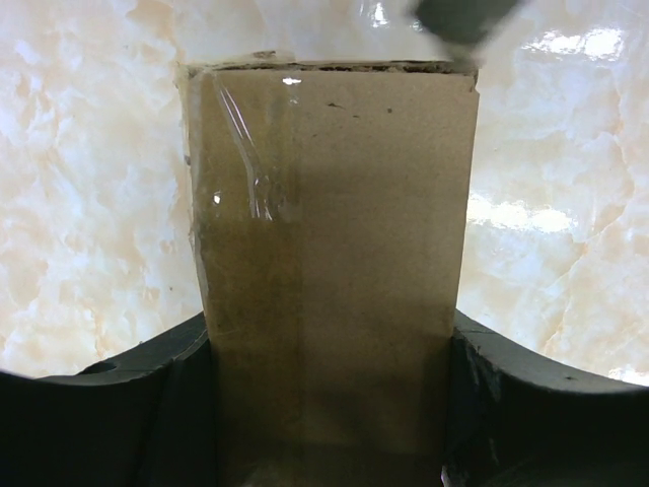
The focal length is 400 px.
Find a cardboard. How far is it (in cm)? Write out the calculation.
Pixel: (330, 167)
Opposite edges: (199, 271), (458, 271)
Apparent size = 458 − 199 = 259 px
Actual size ≈ 5.8 cm
Depth = focal length × actual size / apparent size = 400 × 5.8 / 259 = 9.0 cm
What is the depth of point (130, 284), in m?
0.21
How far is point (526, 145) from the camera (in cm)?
17.7
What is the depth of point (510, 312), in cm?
19.6
